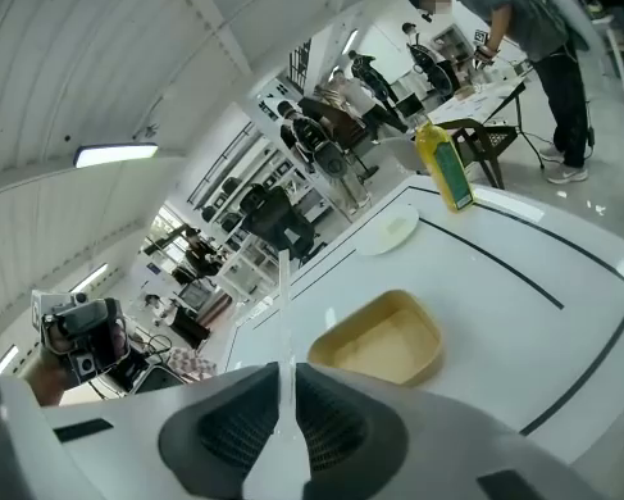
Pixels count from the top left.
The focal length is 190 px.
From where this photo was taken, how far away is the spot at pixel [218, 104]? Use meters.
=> roughly 2.996 m
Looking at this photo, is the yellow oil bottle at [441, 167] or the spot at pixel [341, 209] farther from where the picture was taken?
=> the spot at pixel [341, 209]
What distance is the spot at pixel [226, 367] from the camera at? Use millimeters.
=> roughly 498 mm
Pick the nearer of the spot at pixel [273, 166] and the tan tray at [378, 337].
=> the tan tray at [378, 337]
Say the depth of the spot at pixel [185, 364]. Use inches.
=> roughly 62.3 in
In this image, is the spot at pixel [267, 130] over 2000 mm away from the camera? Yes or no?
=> yes
